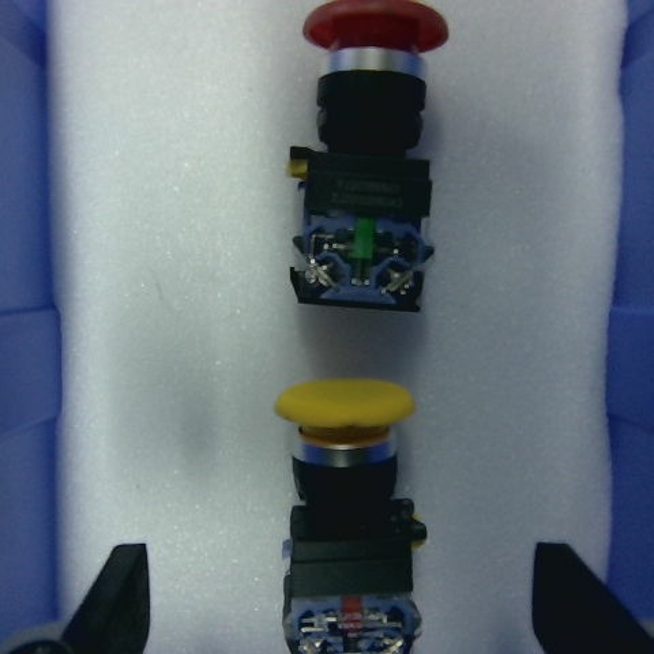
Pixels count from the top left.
| nearest fingertip candidate the yellow button at pixel column 326, row 402 vs the foam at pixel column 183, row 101 | the yellow button |
